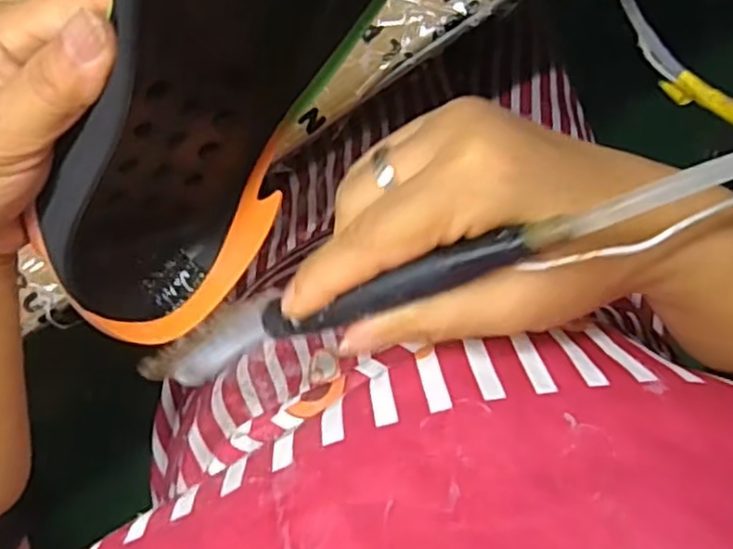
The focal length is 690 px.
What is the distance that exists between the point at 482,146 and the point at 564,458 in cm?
8.8

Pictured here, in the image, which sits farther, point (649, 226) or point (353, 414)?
point (353, 414)

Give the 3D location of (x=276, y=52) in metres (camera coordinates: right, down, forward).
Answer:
(-0.031, -0.077, 0.235)

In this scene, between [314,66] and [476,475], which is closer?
[476,475]

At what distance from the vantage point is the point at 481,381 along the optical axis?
0.22m

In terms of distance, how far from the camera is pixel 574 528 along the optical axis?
176mm

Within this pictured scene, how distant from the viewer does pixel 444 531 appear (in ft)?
0.59

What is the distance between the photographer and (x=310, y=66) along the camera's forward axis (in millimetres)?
247

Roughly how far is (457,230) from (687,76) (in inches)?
10.28

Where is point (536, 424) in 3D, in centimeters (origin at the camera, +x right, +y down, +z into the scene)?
(5.0, 4.3, 20.3)

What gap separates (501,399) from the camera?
211 millimetres

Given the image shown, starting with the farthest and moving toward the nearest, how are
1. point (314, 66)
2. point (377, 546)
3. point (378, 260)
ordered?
point (314, 66) → point (378, 260) → point (377, 546)

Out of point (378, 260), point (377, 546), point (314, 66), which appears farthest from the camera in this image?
point (314, 66)

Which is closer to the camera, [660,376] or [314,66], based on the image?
[660,376]

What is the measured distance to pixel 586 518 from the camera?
0.18 m

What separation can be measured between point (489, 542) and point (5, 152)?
0.17m

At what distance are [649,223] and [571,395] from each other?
5.8 cm

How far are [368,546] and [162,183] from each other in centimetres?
15.4

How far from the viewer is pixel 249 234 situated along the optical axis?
0.29 m

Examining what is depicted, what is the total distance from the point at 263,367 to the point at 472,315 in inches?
6.93

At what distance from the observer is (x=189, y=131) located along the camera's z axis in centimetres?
24.4

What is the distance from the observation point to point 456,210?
7.33 inches

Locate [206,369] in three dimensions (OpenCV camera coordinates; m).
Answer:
(-0.056, 0.032, 0.254)
